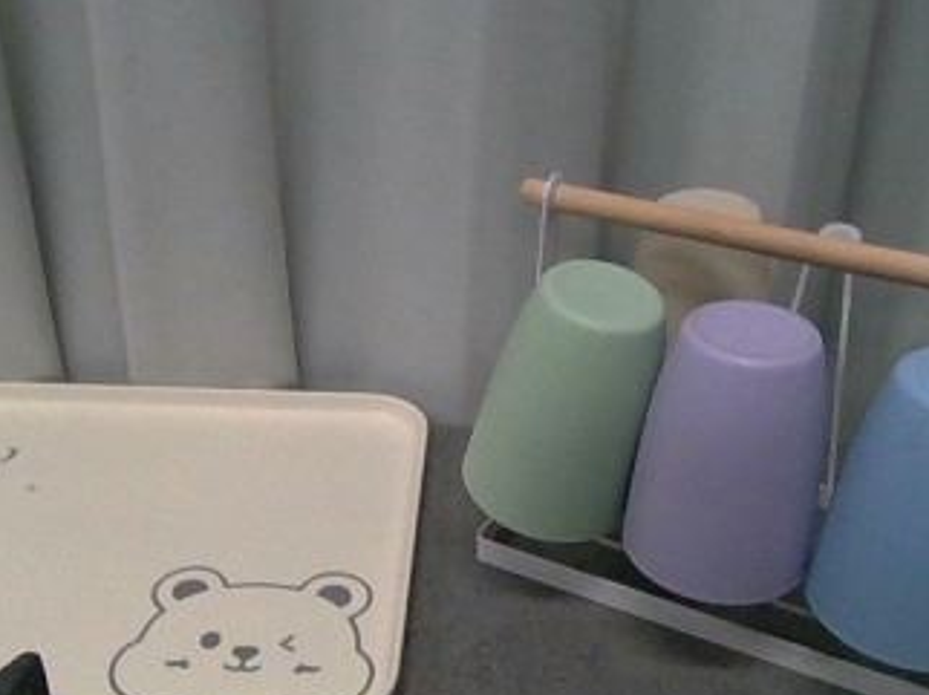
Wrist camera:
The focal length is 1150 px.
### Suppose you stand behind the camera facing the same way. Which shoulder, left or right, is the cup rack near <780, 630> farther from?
Left.

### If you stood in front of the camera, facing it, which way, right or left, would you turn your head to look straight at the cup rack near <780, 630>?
Left.

